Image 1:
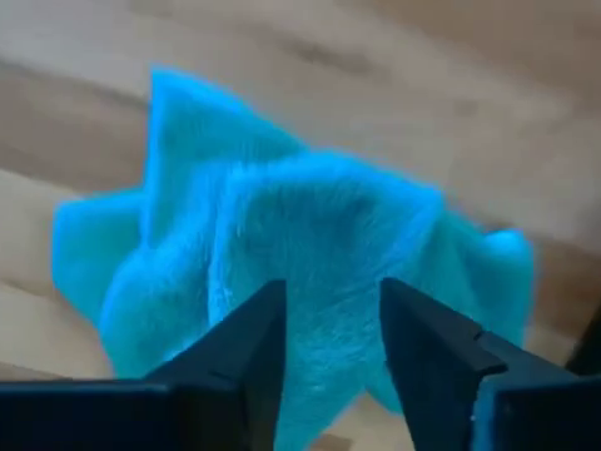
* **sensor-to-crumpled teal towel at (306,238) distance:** 5 in
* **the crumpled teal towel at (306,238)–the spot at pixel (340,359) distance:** 2 in
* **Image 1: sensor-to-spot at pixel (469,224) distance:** 7 in
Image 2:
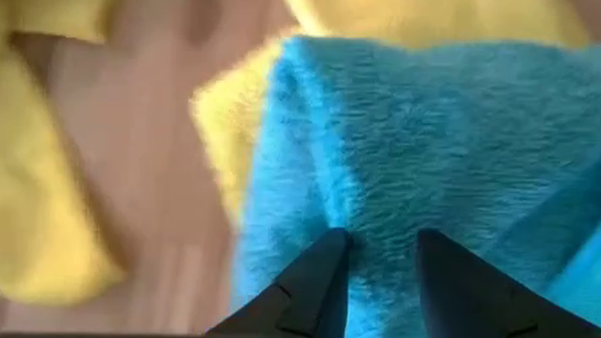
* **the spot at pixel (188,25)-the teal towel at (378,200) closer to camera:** the teal towel at (378,200)
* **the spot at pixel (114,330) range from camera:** 8 in
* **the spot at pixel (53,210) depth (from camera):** 8 in
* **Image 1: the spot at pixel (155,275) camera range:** 6 in
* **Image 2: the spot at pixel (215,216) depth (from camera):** 8 in
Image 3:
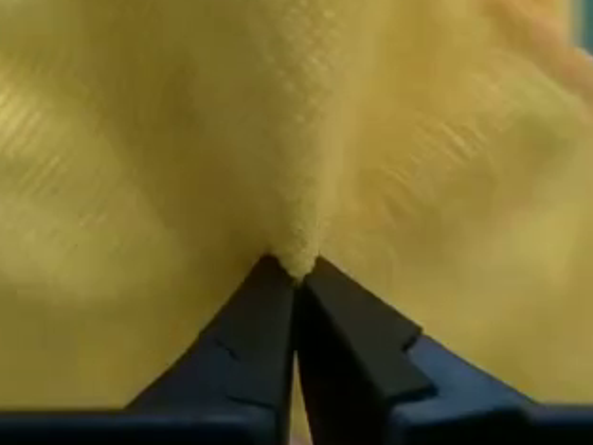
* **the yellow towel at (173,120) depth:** 4 in
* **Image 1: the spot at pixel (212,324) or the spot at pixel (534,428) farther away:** the spot at pixel (212,324)
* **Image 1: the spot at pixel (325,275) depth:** 5 in
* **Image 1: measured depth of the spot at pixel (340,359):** 6 in
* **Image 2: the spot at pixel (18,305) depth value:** 9 in
